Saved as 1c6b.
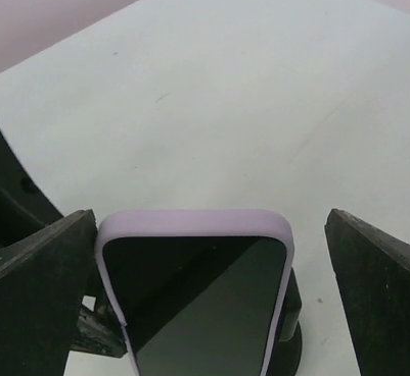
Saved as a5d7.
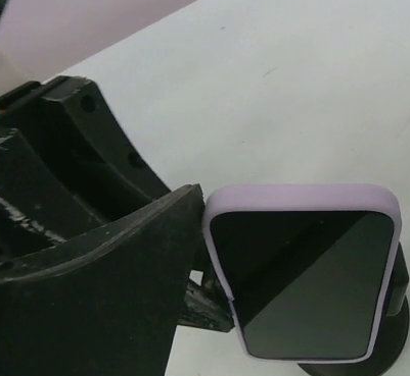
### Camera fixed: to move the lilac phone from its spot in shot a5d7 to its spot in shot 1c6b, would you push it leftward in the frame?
yes

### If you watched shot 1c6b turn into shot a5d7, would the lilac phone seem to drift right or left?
right

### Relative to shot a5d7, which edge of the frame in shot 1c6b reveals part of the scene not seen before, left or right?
right

